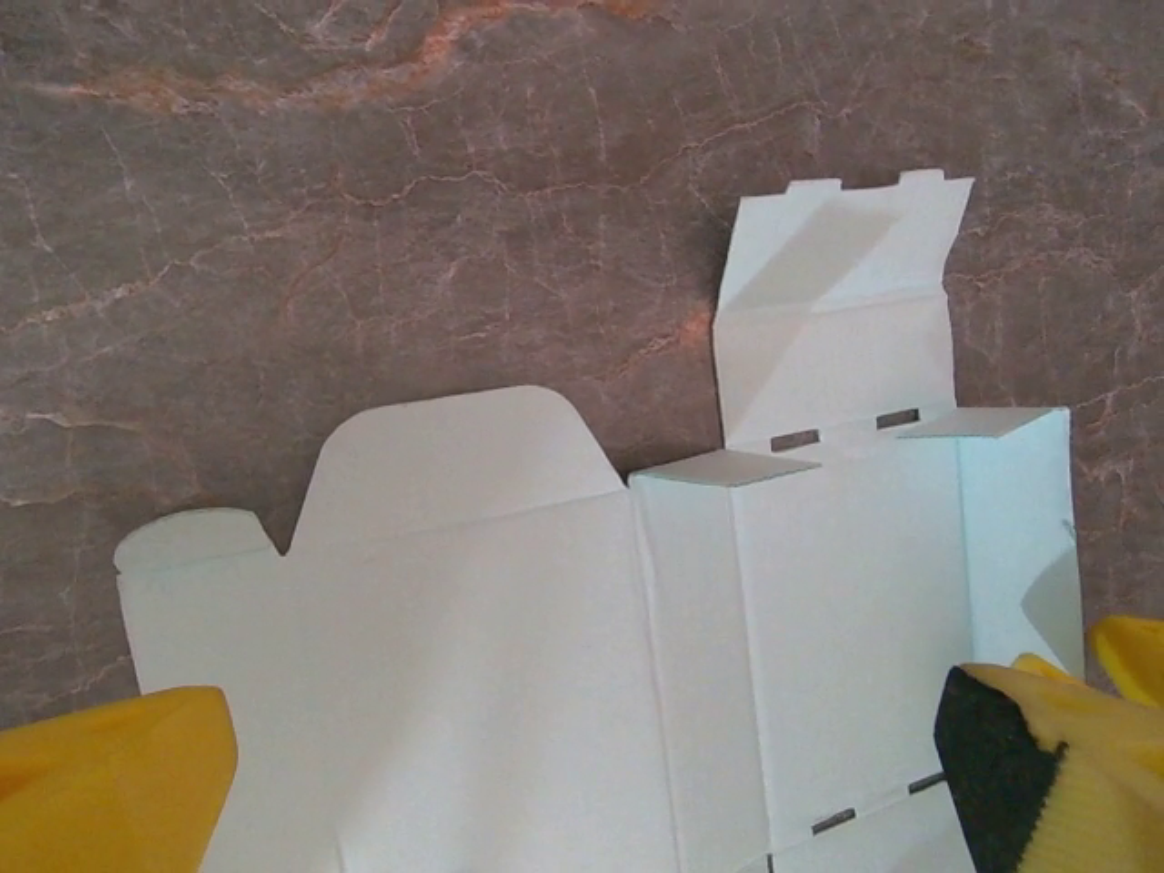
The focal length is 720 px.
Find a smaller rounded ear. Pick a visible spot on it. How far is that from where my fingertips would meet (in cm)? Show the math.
Where the fingertips would meet: at (582, 703), depth: about 9.4 cm
Smaller rounded ear: at (191, 537), depth: about 18.8 cm
Forward = object depth - fingertip depth = 18.8 - 9.4 = 9.4 cm
Right of the fingertips: about -10.2 cm
Down from the fingertips: about -0.9 cm
Distance = sqrt(forward^2 + right^2 + down^2) = sqrt(9.4^2 + (-10.2)^2 + (-0.9)^2) = 13.9 cm
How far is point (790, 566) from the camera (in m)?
0.249
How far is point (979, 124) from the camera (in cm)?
26.5
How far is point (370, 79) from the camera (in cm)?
19.4
